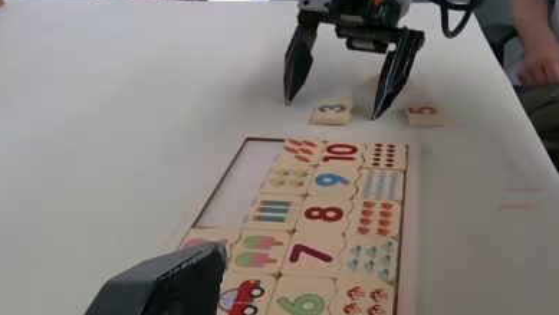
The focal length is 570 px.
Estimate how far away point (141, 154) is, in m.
0.378
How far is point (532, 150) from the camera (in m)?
0.392
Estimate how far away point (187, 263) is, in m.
0.086
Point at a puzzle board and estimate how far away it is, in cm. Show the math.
Pixel: (313, 215)
Opposite edges: (171, 245), (415, 255)
Size in pixels = √((415 - 171)² + (255 - 245)²) = 244 px
True size ≈ 12.5 cm
Depth = focal length · true size / size in pixels = 570 · 12.5 / 244 = 29.2 cm
